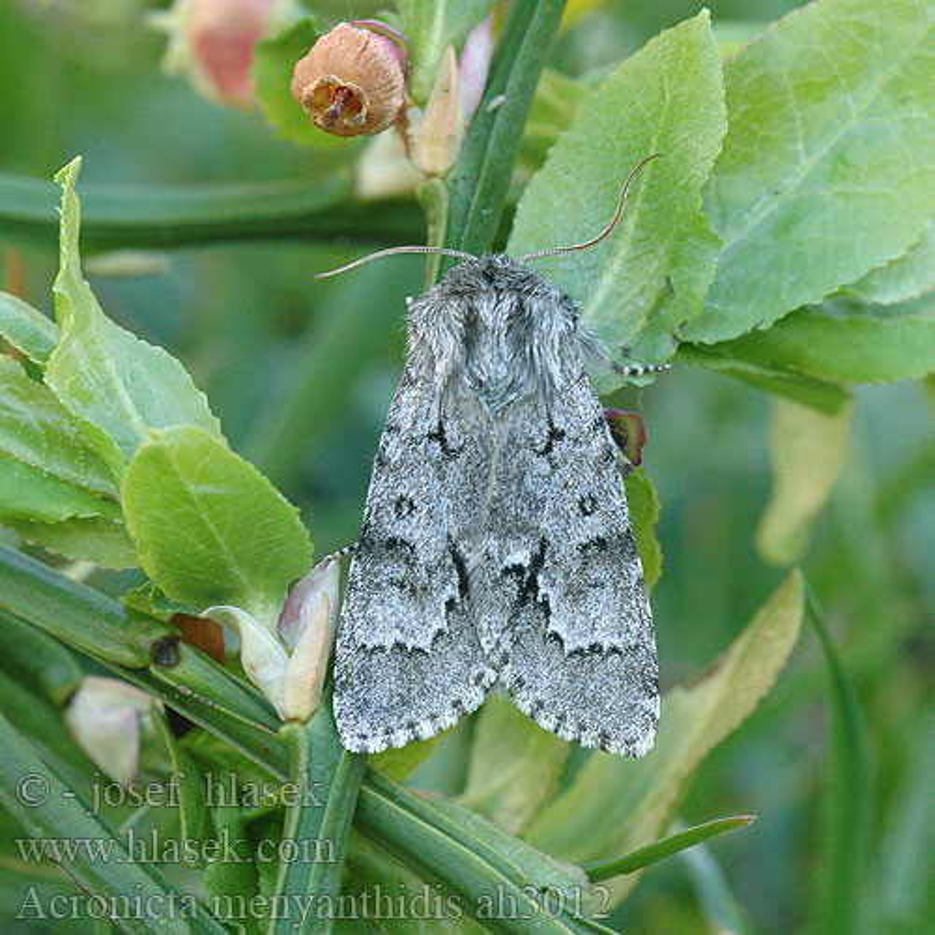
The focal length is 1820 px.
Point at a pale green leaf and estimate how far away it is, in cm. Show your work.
Pixel: (659, 199)
Endpoints: (606, 341), (670, 30)
Apparent size = √((670 − 606)² + (341 − 30)²) = 318 px
Physical size ≈ 1.3 cm
Distance = focal length × physical size / apparent size = 1820 × 1.3 / 318 = 7.4 cm
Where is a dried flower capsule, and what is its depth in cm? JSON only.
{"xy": [350, 81], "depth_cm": 7.0}
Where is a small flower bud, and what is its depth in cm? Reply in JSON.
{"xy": [309, 636], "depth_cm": 6.7}
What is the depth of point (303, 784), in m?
0.065
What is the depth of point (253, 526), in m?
0.068
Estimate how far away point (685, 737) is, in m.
0.084
